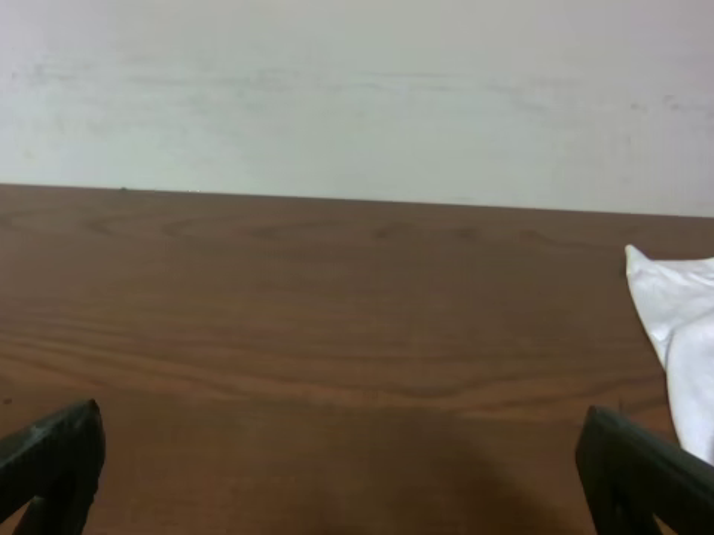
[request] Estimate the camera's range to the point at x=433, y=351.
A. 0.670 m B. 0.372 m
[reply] B
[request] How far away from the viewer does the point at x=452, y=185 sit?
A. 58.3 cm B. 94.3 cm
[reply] A
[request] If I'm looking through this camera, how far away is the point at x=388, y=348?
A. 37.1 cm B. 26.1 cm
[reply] A
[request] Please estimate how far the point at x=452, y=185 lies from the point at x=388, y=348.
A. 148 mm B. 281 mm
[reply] B
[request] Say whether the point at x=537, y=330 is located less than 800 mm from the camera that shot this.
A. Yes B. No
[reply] A
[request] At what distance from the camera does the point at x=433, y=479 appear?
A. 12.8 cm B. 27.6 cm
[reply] B
